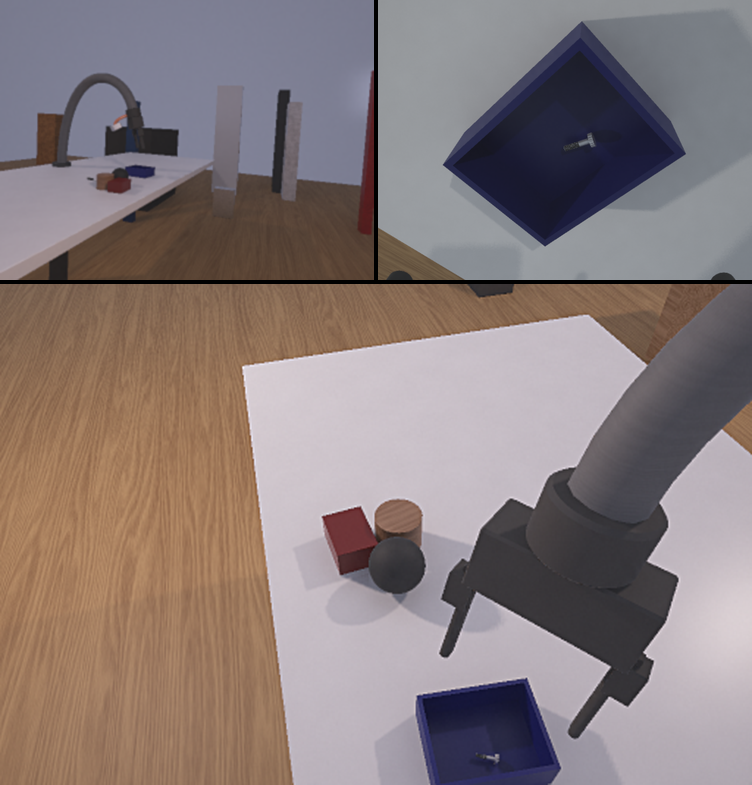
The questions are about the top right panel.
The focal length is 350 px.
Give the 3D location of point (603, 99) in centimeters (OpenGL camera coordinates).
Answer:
(2.4, 2.5, -21.7)

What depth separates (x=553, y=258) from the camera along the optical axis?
0.961 feet

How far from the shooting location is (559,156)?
24.0 centimetres

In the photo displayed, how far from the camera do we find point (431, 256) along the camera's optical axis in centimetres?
30.1

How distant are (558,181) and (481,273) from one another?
126mm

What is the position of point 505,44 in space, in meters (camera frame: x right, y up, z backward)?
(-0.035, 0.057, -0.207)

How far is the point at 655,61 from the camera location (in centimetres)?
20.7

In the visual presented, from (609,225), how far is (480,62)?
155 mm

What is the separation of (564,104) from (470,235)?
0.468ft

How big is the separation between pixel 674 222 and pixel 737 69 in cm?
12.1

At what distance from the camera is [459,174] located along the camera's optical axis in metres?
0.206

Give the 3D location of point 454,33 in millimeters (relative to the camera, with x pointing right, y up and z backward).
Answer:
(-66, 63, -205)

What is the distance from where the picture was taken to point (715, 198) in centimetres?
25.3

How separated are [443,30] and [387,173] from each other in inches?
4.78

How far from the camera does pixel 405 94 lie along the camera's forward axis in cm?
22.7

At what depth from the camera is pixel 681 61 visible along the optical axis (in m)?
0.206

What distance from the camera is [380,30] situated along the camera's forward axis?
20.7 cm

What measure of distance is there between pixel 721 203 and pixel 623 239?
0.255ft
